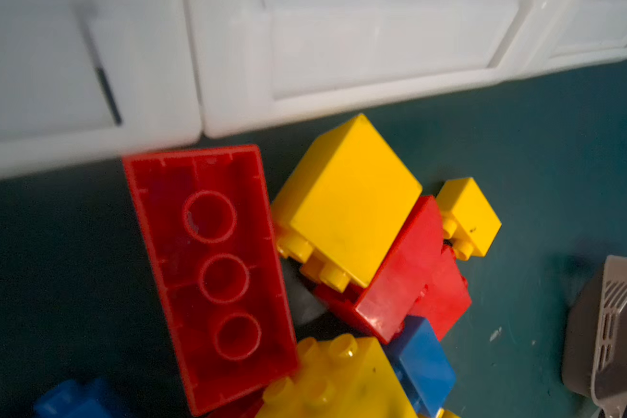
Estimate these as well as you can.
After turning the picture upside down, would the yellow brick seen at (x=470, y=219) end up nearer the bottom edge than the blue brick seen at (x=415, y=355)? Yes
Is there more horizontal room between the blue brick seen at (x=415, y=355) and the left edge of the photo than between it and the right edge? Yes
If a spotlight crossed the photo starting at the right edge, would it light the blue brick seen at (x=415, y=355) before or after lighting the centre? Before
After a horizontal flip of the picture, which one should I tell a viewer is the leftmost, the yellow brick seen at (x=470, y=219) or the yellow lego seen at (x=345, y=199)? The yellow brick
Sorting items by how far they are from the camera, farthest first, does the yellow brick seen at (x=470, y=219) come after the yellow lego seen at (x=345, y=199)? No
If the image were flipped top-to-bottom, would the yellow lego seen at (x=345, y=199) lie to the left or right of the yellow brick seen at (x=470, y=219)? Left
